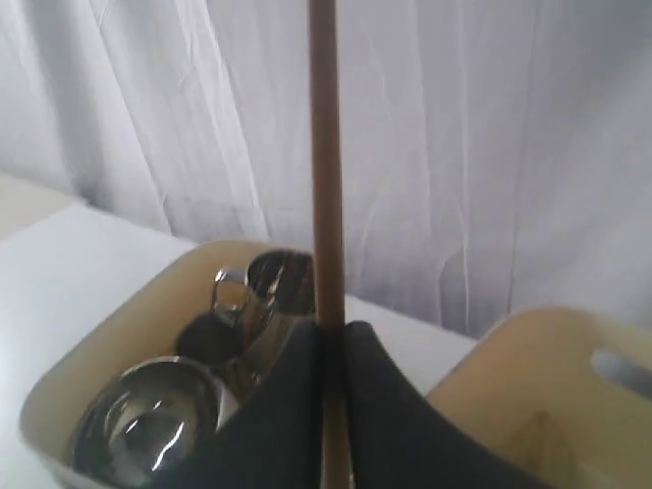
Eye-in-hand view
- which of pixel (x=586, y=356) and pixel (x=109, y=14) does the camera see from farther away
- Pixel (x=109, y=14).
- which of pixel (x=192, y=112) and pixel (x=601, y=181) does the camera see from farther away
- Pixel (x=192, y=112).
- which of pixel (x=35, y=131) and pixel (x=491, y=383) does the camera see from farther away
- Pixel (x=35, y=131).
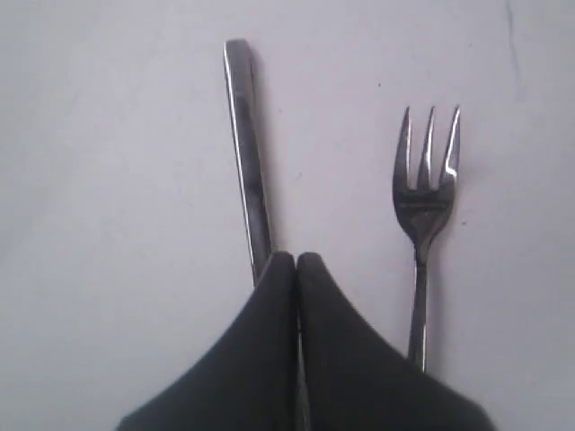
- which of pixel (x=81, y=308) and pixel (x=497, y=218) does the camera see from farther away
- Pixel (x=81, y=308).
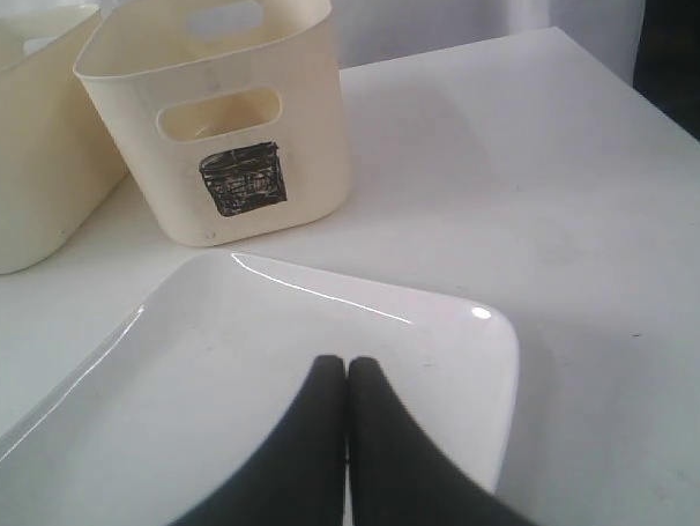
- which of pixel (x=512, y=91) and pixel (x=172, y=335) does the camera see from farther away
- Pixel (x=512, y=91).
